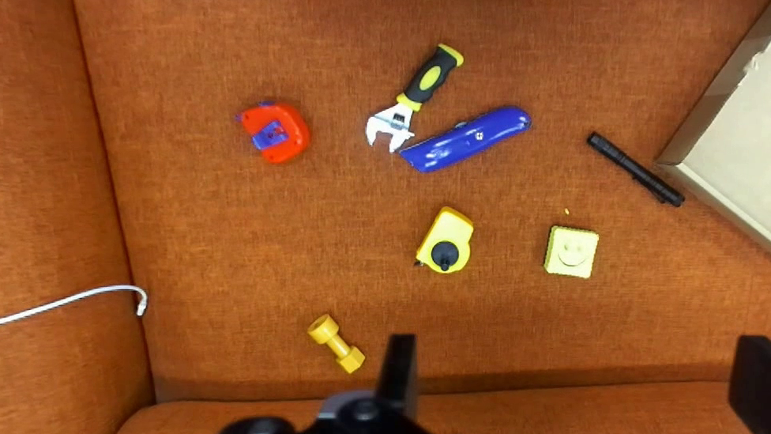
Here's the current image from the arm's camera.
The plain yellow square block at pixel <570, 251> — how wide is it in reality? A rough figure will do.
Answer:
55 millimetres
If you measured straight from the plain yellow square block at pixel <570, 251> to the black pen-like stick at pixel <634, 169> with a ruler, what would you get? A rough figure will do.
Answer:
112 millimetres
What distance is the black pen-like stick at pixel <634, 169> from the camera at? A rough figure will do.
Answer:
629 millimetres
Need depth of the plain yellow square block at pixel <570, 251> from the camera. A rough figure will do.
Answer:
641 millimetres
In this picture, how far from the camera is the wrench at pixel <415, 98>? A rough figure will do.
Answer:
578 millimetres
